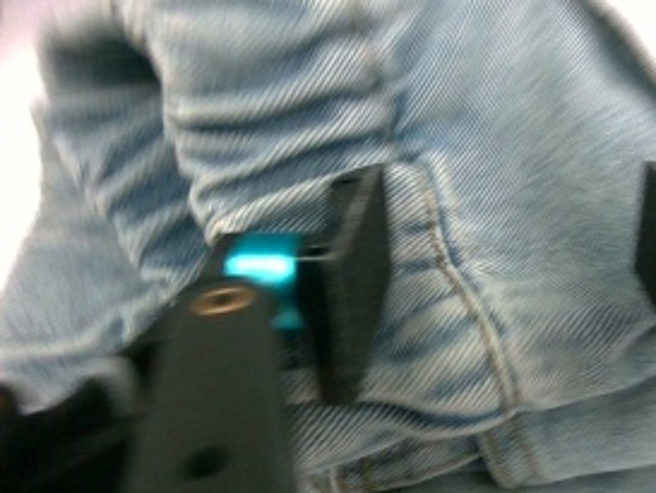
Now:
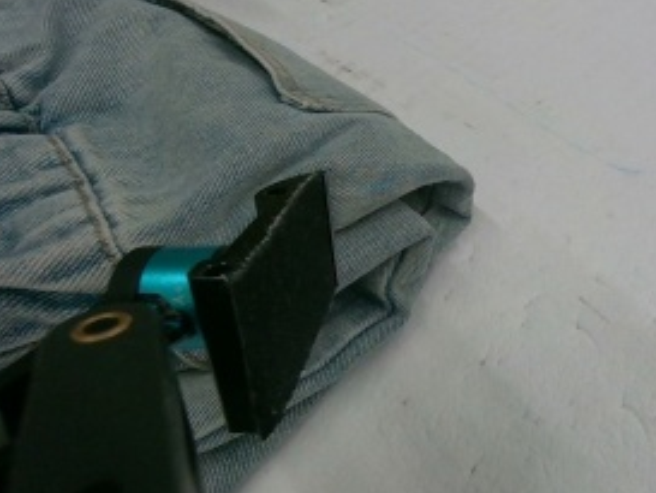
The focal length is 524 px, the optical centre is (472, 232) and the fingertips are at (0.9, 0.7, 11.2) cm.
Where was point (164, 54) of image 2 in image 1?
[543, 57]
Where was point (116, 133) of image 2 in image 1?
[476, 164]
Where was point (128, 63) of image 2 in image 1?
[497, 60]
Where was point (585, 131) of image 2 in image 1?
out of view
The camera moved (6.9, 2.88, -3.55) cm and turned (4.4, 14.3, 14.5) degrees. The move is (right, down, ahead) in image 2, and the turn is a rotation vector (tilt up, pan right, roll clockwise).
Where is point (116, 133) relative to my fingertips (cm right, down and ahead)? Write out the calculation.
In image 1: (476, 164)
Lens distortion: small
Corrected for the turn = (476, 164) rotated by (-4.4, -14.3, -14.5) degrees = (332, 221)
Shift in x = 332 - 116 = 216 px
Pixels from centre = 332 - 472 = -140 px
Depth = (focal length * move right - pixels from centre * move ahead) / shift = (524 * 6.9 - (-140) * (-3.55)) / 216 = (3615.6 - 497) / 216 = 3118.6 / 216 = 14.4 cm
Right of the camera = (x - centre x) * depth / focal length = (116 - 472) * 14.4 / 524 = -9.8 cm
Down from the camera = (y - centre y) * depth / focal length = (133 - 232) * 14.4 / 524 = -2.7 cm
Offset = (right, down, depth) - fingertips = (-9.8, -2.7, 14.4) - (0.9, 0.7, 11.2) = (-10.7, -3.4, 3.2) cm
Between the fingers? no
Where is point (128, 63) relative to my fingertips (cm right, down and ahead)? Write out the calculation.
In image 1: (497, 60)
Lens distortion: small
Corrected for the turn = (497, 60) rotated by (-4.4, -14.3, -14.5) degrees = (327, 115)
Shift in x = 327 - 128 = 199 px
Pixels from centre = 327 - 472 = -145 px
Depth = (focal length * move right - pixels from centre * move ahead) / shift = (524 * 6.9 - (-145) * (-3.55)) / 199 = (3615.6 - 514.75) / 199 = 3100.85 / 199 = 15.6 cm
Right of the camera ≈ -10.4 cm
Down from the camera ≈ -5.1 cm
Offset = (right, down, depth) - fingertips = (-10.4, -5.1, 15.6) - (0.9, 0.7, 11.2) = (-11.3, -5.8, 4.4) cm
Between the fingers? no
